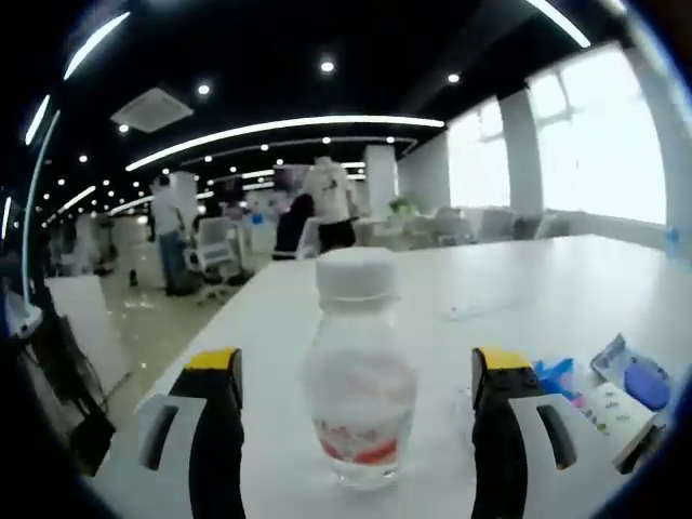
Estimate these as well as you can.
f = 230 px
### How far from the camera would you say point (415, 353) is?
28.1 centimetres

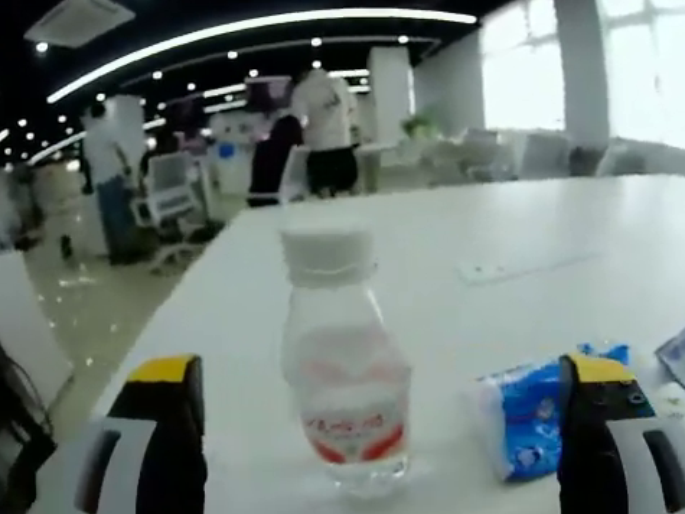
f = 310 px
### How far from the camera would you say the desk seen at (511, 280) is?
36.7 centimetres

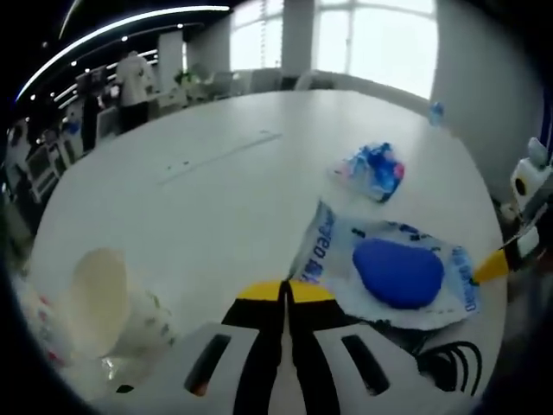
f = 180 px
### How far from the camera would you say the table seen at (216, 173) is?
26.9 centimetres

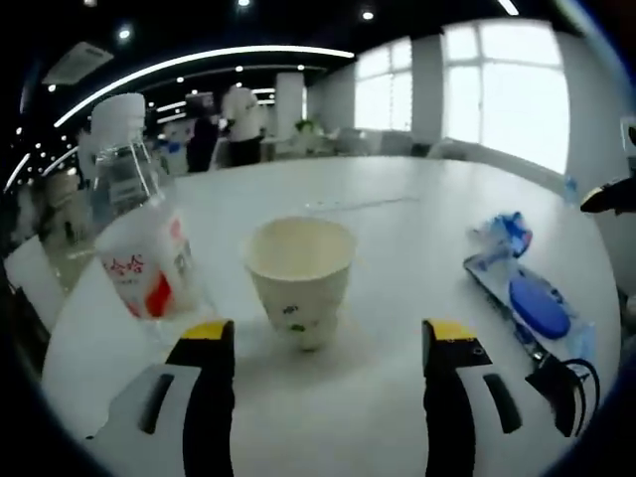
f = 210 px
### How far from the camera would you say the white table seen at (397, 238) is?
28.3 centimetres

